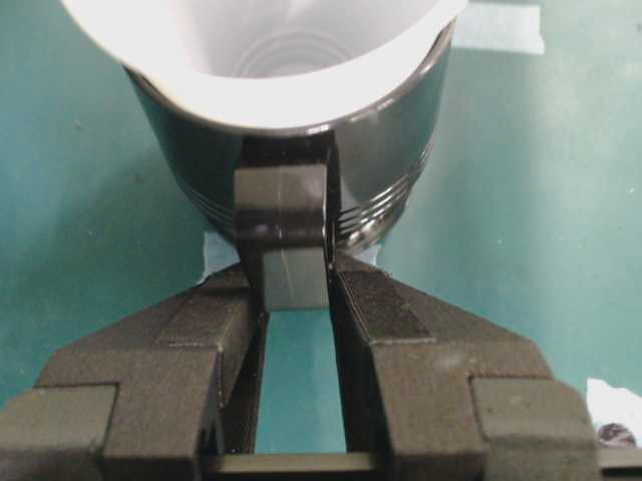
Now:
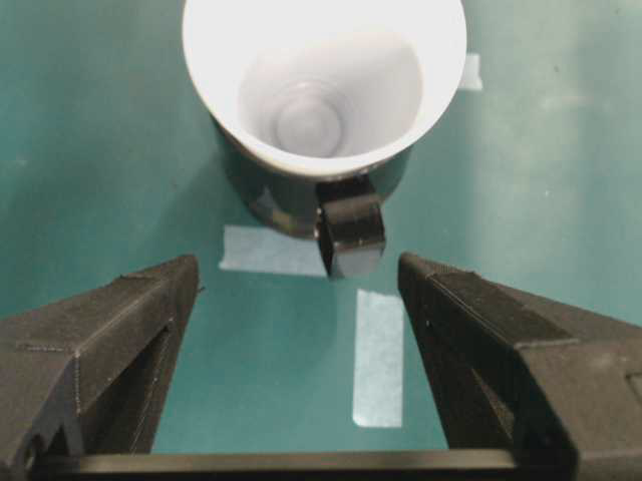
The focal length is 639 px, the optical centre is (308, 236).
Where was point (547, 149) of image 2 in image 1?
[630, 132]
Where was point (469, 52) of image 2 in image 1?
[526, 3]
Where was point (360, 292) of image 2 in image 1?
hidden
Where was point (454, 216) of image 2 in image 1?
[510, 222]
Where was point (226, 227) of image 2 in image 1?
[205, 235]
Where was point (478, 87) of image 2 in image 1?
[540, 49]
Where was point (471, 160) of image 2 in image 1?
[532, 146]
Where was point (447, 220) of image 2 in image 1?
[501, 227]
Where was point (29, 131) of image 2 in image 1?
out of view
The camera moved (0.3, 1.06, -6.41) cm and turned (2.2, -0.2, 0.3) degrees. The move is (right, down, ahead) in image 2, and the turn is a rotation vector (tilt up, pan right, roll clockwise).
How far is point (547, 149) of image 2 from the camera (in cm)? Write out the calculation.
Same point in image 1: (630, 132)
Lens distortion: small
Without the rotation = (630, 132) rotated by (-2.2, 0.2, -0.3) degrees = (631, 155)
Shift in x = 631 − 547 = 84 px
Pixels from centre = 631 − 308 = 323 px
Depth = (focal length × move right − pixels from centre × move ahead) ÷ shift = (639 × 0.3 − 323 × (-6.41)) ÷ 84 = (191.7 − (-2070.43)) ÷ 84 = 2262.13 ÷ 84 = 26.9 cm
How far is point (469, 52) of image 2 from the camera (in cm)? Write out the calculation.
Same point in image 1: (526, 3)
Lens distortion: small
Without the rotation = (526, 3) rotated by (-2.2, 0.2, -0.3) degrees = (524, 29)
Shift in x = 524 − 469 = 55 px
Pixels from centre = 524 − 308 = 216 px
Depth = (focal length × move right − pixels from centre × move ahead) ÷ shift = (639 × 0.3 − 216 × (-6.41)) ÷ 55 = (191.7 − (-1384.56)) ÷ 55 = 1576.26 ÷ 55 = 28.7 cm
